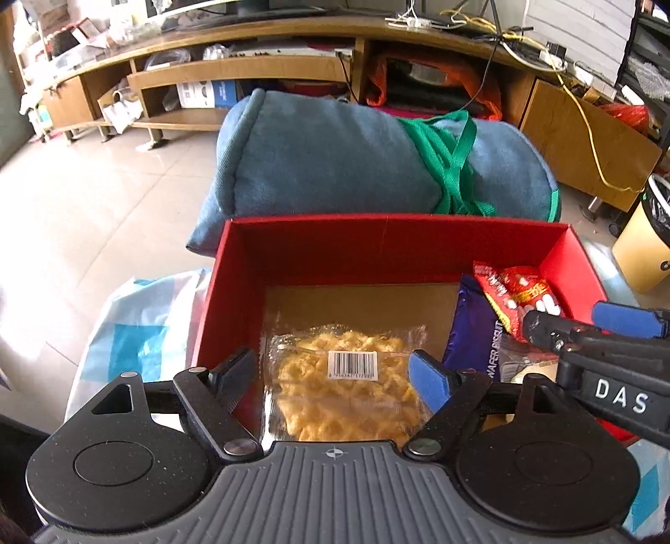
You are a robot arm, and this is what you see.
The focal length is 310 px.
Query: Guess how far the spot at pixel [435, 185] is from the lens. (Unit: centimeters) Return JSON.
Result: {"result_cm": 26.5}
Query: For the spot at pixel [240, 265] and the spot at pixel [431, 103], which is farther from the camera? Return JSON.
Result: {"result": "spot at pixel [431, 103]"}
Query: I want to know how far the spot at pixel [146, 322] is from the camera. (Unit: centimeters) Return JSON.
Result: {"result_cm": 23.4}
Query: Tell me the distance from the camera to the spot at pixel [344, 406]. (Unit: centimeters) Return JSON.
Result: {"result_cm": 12.6}
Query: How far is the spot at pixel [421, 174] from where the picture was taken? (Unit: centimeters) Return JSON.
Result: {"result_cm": 26.0}
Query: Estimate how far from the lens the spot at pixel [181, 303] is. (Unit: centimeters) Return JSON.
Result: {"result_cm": 24.5}
